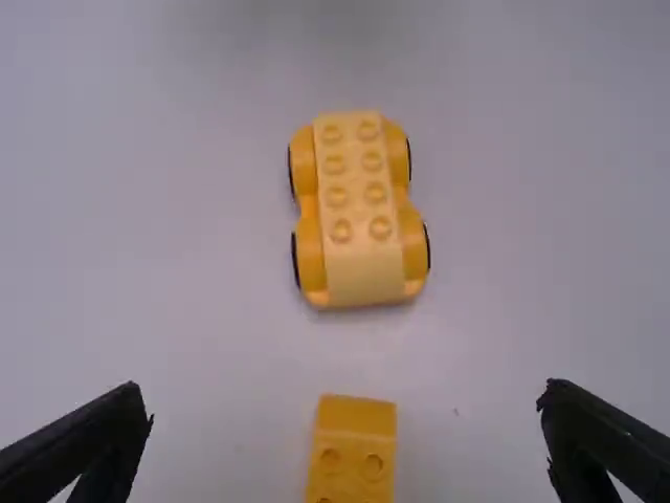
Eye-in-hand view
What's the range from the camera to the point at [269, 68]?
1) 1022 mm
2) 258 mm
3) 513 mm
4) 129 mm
2
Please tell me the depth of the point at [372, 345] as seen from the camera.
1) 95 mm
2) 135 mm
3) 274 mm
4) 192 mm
4
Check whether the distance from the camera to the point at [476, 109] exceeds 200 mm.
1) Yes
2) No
1
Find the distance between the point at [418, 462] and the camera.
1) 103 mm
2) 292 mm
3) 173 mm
3
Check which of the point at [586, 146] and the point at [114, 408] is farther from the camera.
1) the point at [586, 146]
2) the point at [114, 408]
1
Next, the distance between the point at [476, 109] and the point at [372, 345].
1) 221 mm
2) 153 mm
2
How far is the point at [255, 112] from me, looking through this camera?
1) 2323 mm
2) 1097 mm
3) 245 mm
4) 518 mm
3
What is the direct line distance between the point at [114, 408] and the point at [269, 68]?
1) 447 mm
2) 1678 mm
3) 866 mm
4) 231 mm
4
